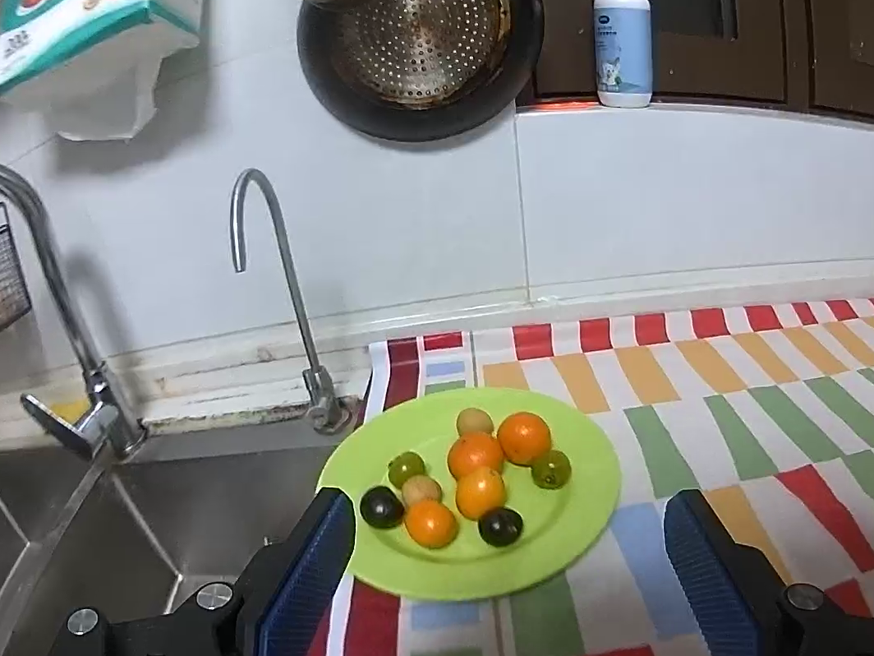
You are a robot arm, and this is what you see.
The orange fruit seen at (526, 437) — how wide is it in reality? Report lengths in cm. Roughly 3.7 centimetres.
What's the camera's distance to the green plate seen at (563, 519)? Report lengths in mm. Roughly 321 millimetres.
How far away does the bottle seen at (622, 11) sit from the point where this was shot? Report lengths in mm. Roughly 411 millimetres.
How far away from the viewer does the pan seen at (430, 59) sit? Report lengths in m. Roughly 0.382 metres.
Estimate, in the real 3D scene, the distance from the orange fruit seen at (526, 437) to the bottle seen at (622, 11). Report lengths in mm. Roughly 425 millimetres.
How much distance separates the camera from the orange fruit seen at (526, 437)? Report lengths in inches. Roughly 14.3 inches.
